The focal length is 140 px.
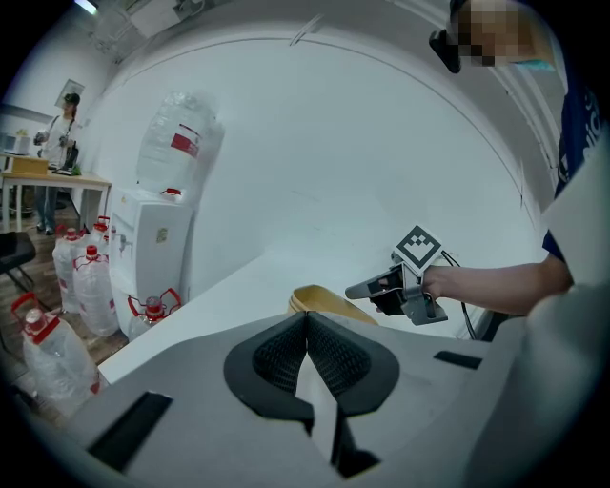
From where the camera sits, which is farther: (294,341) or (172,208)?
(172,208)

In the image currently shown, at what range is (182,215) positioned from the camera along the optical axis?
0.565 metres

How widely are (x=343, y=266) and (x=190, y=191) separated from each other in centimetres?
85.5

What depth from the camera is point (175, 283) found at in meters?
0.629

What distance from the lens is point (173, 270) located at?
595 millimetres

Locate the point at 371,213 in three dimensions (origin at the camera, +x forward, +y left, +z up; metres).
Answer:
(0.612, -0.299, 0.136)

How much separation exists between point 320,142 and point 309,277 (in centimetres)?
60.4

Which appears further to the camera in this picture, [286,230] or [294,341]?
[286,230]

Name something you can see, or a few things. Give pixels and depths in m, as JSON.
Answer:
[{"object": "container", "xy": [322, 297], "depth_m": 0.306}]

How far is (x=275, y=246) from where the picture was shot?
641mm

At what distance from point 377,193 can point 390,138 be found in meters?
0.310

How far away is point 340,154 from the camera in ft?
1.921

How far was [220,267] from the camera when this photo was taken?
663 millimetres

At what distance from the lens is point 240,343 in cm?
6.2

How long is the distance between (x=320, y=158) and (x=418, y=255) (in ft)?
1.879

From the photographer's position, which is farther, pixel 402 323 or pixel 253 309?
pixel 402 323

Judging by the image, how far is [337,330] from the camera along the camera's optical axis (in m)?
0.078

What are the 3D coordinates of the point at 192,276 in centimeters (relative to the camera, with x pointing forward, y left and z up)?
(67.7, 63.4, -19.1)
